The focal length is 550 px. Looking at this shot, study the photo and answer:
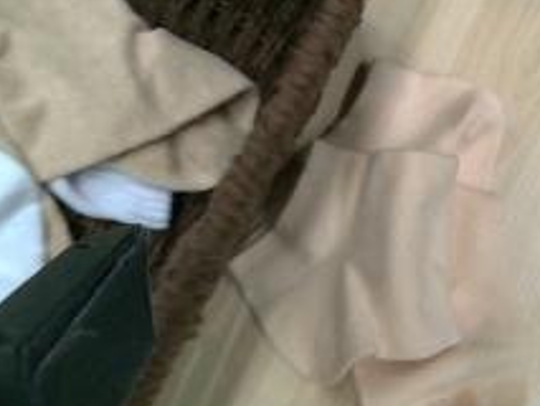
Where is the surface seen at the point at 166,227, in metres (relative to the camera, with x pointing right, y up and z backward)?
(-0.040, -0.010, -0.222)

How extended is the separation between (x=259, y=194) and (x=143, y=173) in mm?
94

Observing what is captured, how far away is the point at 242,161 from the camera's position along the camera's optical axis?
127 millimetres

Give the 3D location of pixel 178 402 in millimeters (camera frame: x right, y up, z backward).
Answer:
(-36, -81, -225)

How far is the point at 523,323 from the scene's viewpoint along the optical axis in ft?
0.786

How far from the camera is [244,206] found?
0.416 ft

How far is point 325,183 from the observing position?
0.243 m

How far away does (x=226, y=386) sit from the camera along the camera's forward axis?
22.8 cm

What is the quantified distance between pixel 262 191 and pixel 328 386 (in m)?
0.126

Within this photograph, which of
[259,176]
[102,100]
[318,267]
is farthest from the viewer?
[318,267]

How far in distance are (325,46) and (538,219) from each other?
6.65 inches

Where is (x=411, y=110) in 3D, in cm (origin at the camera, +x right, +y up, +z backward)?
(6.6, 4.3, -25.2)

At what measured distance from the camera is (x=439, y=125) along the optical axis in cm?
25.2

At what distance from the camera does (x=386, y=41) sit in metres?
0.256

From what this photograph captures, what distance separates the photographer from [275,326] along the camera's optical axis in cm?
23.2

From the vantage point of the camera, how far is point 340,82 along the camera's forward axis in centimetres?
25.1

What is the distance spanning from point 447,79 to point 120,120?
149 mm

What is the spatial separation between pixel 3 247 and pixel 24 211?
0.58 inches

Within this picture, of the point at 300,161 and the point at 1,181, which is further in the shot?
the point at 300,161

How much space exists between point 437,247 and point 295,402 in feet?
0.301

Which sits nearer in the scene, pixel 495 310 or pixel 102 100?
pixel 102 100

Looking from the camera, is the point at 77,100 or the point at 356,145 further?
the point at 356,145

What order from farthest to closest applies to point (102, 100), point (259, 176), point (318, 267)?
point (318, 267) → point (102, 100) → point (259, 176)
